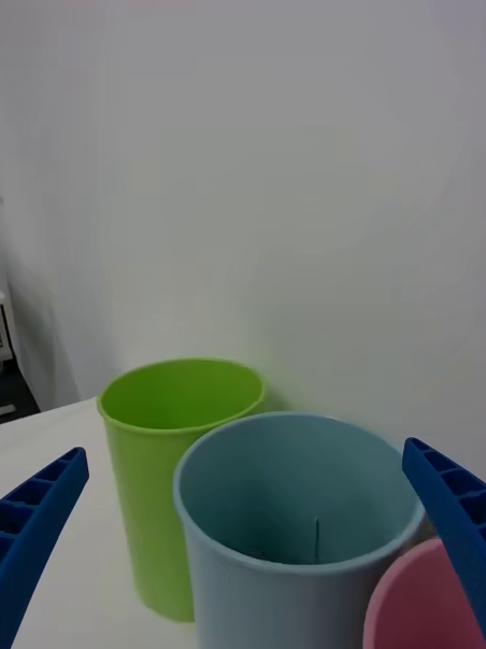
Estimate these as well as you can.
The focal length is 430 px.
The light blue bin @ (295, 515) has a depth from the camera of 37.6 centimetres.
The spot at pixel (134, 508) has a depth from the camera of 38.7 centimetres.
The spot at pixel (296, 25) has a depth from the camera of 33.7 centimetres.
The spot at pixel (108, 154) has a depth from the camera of 72.4 centimetres.
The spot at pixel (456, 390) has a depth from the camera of 28.5 centimetres.
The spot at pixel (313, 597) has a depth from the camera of 21.3 centimetres.
